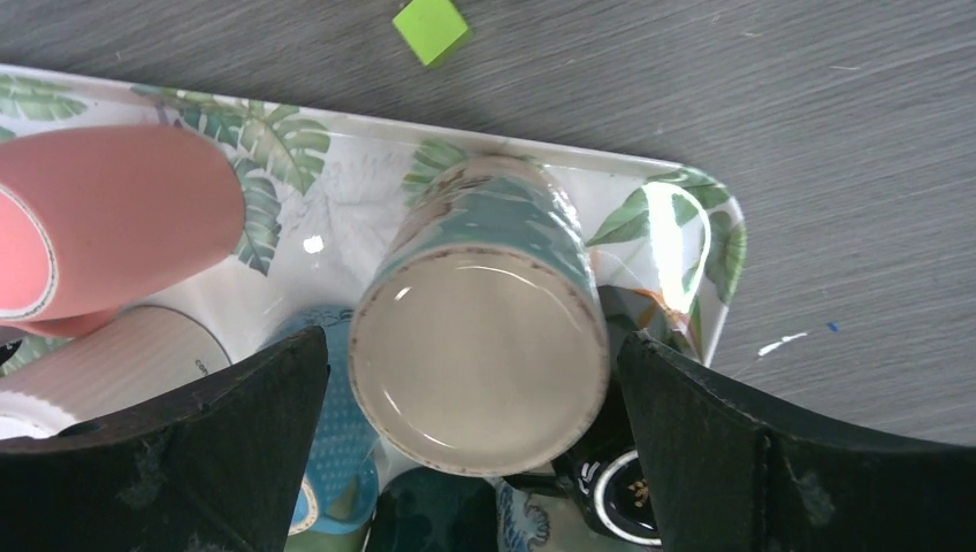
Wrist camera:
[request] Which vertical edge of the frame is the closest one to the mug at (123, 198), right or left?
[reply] left
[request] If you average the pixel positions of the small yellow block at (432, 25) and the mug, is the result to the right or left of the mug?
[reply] right
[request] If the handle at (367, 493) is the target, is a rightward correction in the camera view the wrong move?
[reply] yes
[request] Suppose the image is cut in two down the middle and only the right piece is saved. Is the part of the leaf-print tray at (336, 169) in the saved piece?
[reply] no
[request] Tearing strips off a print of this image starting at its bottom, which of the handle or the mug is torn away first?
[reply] the handle
